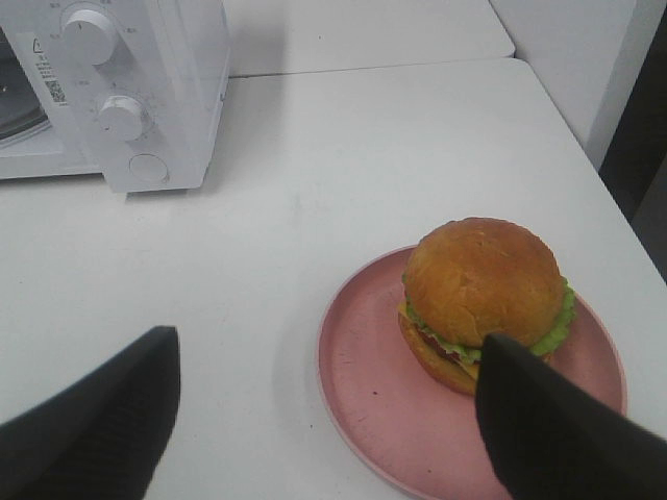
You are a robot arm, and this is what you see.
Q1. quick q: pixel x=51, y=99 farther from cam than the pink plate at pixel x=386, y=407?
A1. yes

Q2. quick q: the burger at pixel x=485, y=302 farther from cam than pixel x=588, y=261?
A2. no

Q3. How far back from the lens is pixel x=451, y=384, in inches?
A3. 14.3 inches

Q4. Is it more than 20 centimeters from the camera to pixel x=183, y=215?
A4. yes

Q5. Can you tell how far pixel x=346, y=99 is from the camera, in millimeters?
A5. 629 millimeters

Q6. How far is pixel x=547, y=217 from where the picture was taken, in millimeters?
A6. 486 millimeters

